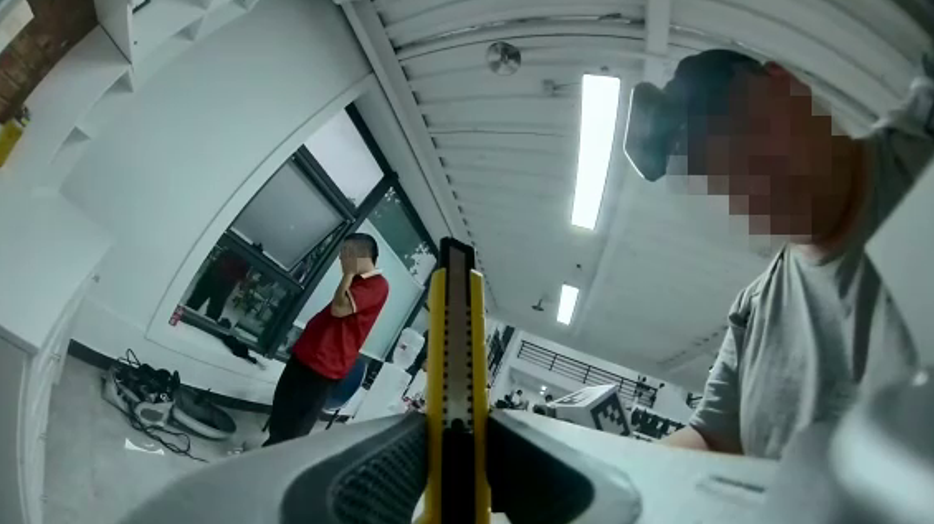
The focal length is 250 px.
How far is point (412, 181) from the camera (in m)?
2.538
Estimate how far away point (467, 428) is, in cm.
9.9
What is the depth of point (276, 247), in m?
1.790
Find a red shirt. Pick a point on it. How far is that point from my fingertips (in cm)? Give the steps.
Where the fingertips would meet: at (473, 408), depth ≈ 11.0 cm
Red shirt: at (331, 341), depth ≈ 115.3 cm
Forward = object depth - fingertip depth = 115.3 - 11.0 = 104.3 cm
Right of the fingertips ≈ -63.0 cm
Down from the fingertips ≈ 18.0 cm
Total distance = √(forward² + right² + down²) = √(104.3² + (-63.0)² + 18.0²) = 123.2 cm
